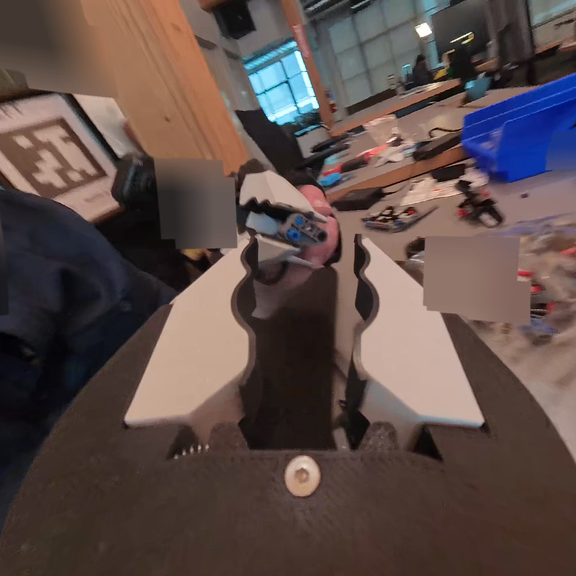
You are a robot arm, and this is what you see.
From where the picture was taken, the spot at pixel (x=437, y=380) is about 0.069 m away.
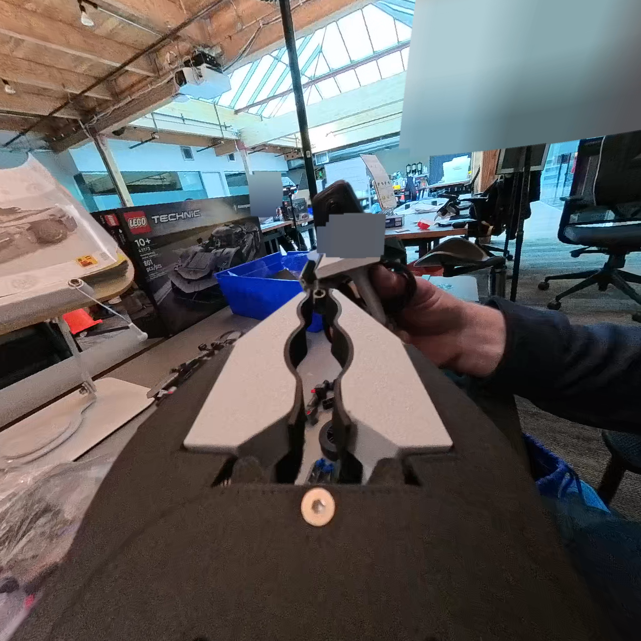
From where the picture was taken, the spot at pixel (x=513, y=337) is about 0.259 m away.
